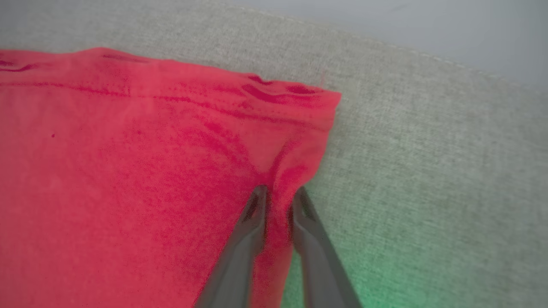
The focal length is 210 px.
please estimate depth for the grey cushion at column 427, row 149
11.4 centimetres
Please report the distance between the lens and the surface at column 359, row 100.
12.4 centimetres
Say whether the surface at column 296, row 78 is located less than 7.2 centimetres from the camera that shot this. Return a boolean.
false
How far apart are the surface at column 355, row 273 and the surface at column 449, row 105 in real space, point to point?
10.9 centimetres
